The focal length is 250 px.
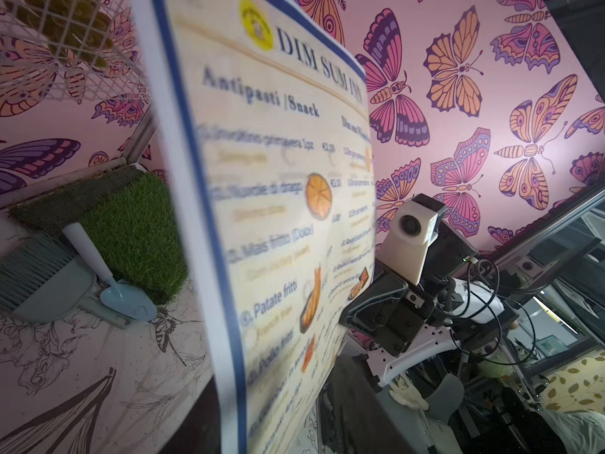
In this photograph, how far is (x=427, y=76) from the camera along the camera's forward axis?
0.653 m

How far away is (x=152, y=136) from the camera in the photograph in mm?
707

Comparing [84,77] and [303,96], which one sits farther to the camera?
[84,77]

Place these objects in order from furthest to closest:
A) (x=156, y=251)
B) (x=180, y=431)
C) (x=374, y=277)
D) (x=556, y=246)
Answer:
(x=556, y=246) > (x=156, y=251) > (x=374, y=277) > (x=180, y=431)

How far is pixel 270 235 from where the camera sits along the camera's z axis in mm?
79

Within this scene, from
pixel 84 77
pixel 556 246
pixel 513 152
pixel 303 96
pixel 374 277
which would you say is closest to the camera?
pixel 303 96

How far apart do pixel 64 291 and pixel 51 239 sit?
0.294 ft

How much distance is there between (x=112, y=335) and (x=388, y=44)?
0.801 m

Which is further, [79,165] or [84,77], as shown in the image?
[79,165]

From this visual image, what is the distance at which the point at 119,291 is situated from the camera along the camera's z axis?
0.425 metres

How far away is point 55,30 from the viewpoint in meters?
0.174

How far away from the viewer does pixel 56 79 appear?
363mm

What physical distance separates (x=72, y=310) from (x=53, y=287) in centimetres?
4.2

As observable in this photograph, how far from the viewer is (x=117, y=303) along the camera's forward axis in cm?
41.0

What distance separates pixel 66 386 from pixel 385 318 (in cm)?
39.9

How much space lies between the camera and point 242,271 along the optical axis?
2.74 inches

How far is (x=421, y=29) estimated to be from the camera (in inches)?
24.19

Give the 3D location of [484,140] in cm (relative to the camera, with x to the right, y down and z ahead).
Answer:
(49.0, -22.2, 71.4)

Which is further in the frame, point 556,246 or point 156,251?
point 556,246

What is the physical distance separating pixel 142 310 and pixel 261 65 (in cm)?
48.6

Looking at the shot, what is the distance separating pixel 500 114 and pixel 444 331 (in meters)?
0.545

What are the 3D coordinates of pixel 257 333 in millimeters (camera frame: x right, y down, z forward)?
(-15, 31, 80)

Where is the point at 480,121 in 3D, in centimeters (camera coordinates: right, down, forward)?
(46.8, -26.2, 69.5)
